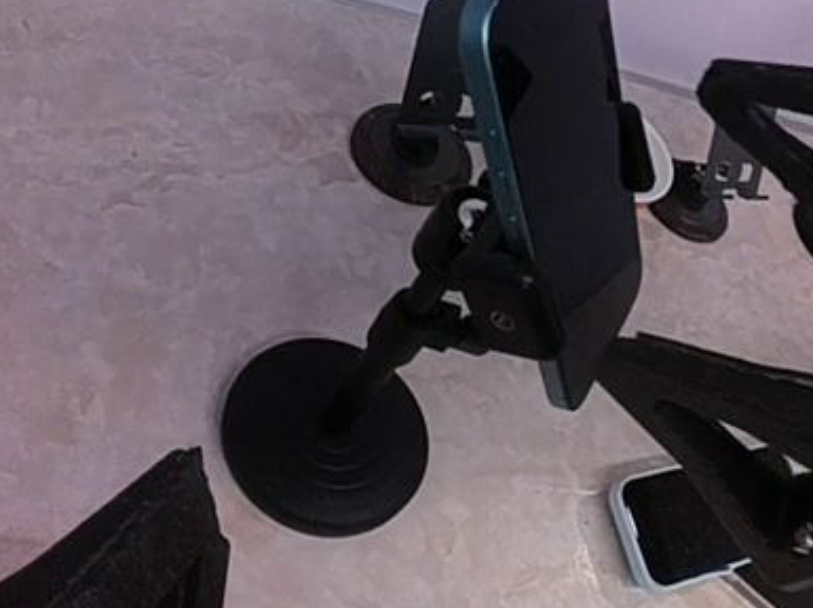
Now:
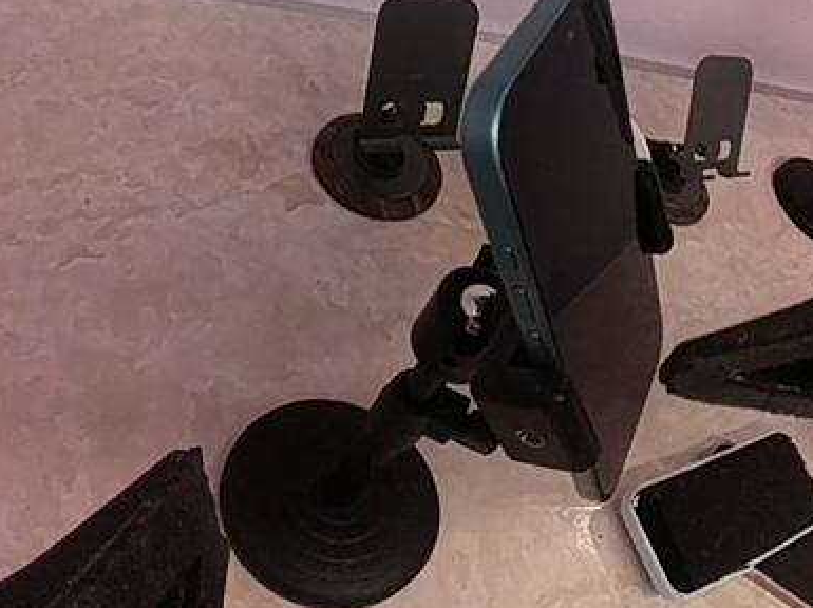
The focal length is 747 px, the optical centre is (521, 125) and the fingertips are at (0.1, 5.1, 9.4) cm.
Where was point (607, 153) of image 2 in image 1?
[594, 88]
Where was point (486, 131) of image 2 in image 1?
[478, 31]
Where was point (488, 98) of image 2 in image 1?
[481, 3]
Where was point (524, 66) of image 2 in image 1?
out of view
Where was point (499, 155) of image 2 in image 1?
[488, 53]
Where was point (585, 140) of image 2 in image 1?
[573, 69]
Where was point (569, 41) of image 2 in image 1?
out of view
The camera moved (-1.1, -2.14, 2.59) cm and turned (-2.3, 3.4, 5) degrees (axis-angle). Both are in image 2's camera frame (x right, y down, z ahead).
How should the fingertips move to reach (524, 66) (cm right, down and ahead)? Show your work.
In image 1: out of view, so can't triangulate
Estimated depth ≈ 14.0 cm
Right of the camera = (x - centre x) × depth / focal length = (524 - 521) × 14.0 / 747 = 0.1 cm
Down from the camera = (y - centre y) × depth / focal length = (66 - 125) × 14.0 / 747 = -1.1 cm
Offset = (right, down, depth) - fingertips = (0.1, -1.1, 14.0) - (0.1, 5.1, 9.4) = (0.0, -6.2, 4.6) cm
Between the fingers? no
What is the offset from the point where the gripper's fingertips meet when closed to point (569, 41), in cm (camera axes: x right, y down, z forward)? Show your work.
In image 1: out of view, so can't triangulate
Estimated depth ≈ 15.9 cm
Right of the camera = (x - centre x) × depth / focal length = (569 - 521) × 15.9 / 747 = 1.0 cm
Down from the camera = (y - centre y) × depth / focal length = (41 - 125) × 15.9 / 747 = -1.8 cm
Offset = (right, down, depth) - fingertips = (1.0, -1.8, 15.9) - (0.1, 5.1, 9.4) = (0.9, -6.9, 6.5) cm
Between the fingers? no
